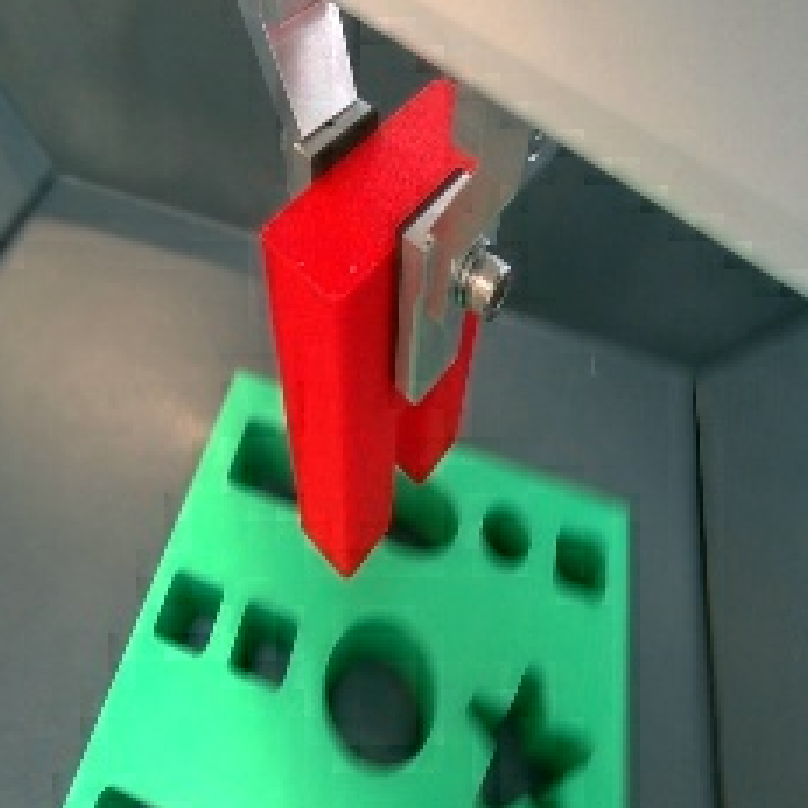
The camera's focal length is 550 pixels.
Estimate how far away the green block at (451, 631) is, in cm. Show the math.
True size ≈ 23.8 cm
Endpoints: (134, 631), (627, 631)
Size in the image = 627 − 134 = 493 px
Depth = focal length × true size ÷ size in the image = 550 × 23.8 ÷ 493 = 26.6 cm
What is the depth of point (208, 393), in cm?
37.7
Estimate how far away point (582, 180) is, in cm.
34.7
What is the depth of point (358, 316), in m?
0.12
